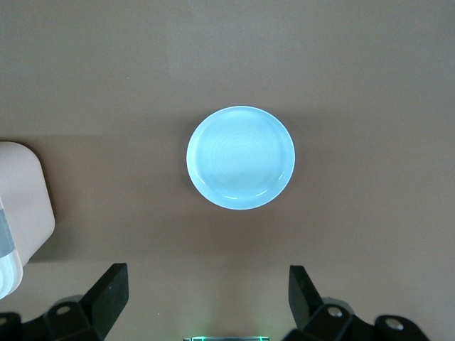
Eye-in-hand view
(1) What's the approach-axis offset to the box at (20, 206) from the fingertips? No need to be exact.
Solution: 25 cm.
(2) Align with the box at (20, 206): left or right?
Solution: Left.
